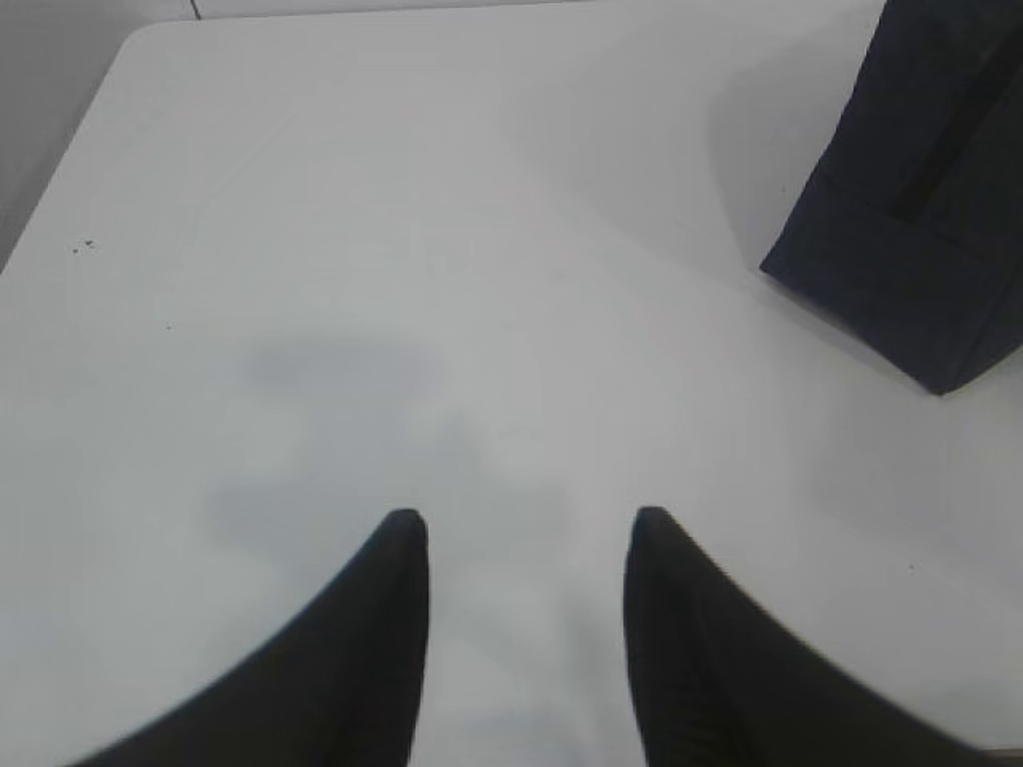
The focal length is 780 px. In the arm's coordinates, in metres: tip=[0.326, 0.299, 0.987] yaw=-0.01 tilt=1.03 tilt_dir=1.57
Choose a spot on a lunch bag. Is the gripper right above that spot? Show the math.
Lunch bag: at (911, 224)
Going straight down, the gripper lands: below the picture
Error right in the picture ≈ 0.179 m
Error up in the picture ≈ 0.228 m
Picture right, in the arm's axes = (cos(yaw), sin(yaw)) = (cos(-0.01), sin(-0.01)) = (1.000, -0.010)
Picture up, in the arm's axes = (-sin(yaw), cos(yaw)) = (0.010, 1.000)
Move = error right * picture right + error up * picture up = 0.179 * (1.000, -0.010) + 0.228 * (0.010, 1.000) = (0.181, 0.226) m
Goal = tip + move = (0.326, 0.299) + (0.181, 0.226) = (0.507, 0.525) m
Distance to move = sqrt(0.181^2 + 0.226^2) = 0.290 m
Lined up (within 0.02 m)? 0.290 >= 0.02, so no
